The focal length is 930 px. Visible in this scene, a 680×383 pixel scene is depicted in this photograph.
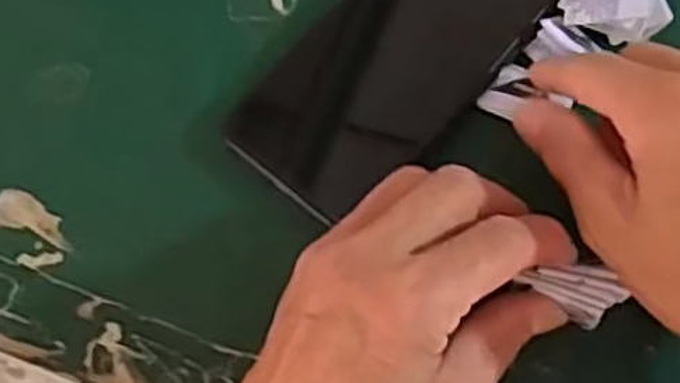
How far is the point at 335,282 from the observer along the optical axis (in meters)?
0.30

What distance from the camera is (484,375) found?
31.9cm

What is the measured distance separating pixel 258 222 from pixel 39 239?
89 millimetres

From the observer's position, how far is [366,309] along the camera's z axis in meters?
0.29

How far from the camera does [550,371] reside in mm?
352

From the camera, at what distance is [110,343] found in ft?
1.21

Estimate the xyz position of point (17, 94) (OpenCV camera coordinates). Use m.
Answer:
(-0.139, -0.042, 0.408)

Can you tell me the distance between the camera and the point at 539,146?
34.2 centimetres

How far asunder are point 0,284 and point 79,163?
0.187ft

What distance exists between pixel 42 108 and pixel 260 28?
9.9 centimetres

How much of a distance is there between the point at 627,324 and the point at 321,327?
128mm

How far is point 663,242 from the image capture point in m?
0.29

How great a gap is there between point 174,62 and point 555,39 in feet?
0.54

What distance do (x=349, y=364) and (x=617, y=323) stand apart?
122 millimetres

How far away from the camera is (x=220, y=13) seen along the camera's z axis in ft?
1.35

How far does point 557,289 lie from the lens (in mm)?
337

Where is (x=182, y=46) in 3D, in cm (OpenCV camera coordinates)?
(-6.9, -6.4, 40.8)

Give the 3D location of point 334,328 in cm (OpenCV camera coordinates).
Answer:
(-0.1, 4.2, 29.0)
